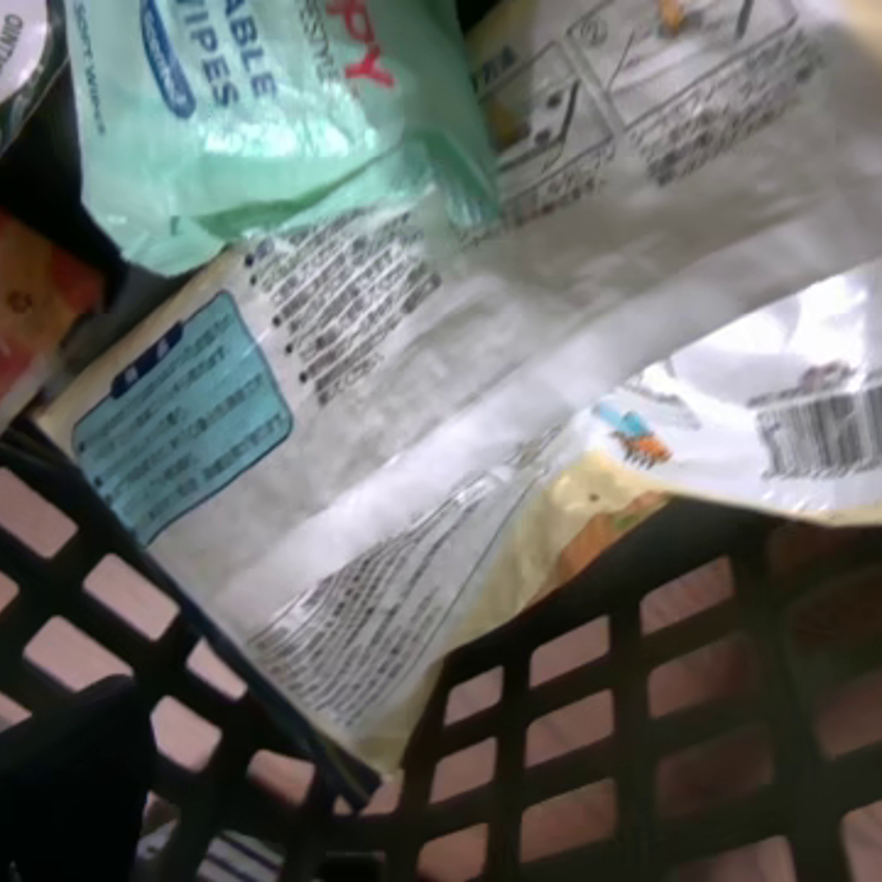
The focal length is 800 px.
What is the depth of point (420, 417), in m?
0.139
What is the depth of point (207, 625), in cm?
19.3
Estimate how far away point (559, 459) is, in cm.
16.8
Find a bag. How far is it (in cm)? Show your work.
Position in the image: (280, 113)
Endpoints: (81, 141), (474, 105)
Apparent size = sqrt((474 - 81)^2 + (141 - 105)^2) = 395 px
Physical size ≈ 6.2 cm
Depth = focal length * physical size / apparent size = 800 * 6.2 / 395 = 12.6 cm
